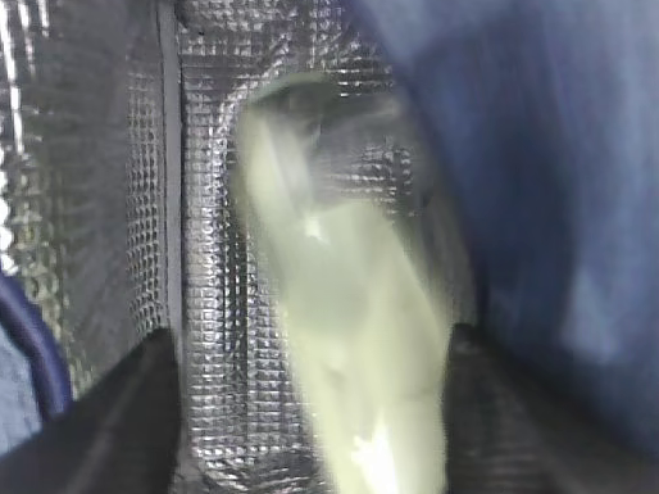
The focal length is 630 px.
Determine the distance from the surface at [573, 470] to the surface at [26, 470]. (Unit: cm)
I get 6.3cm.
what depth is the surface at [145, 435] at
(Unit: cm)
8.2cm from the camera.
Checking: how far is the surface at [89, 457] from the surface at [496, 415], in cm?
Somewhere around 5.3cm.
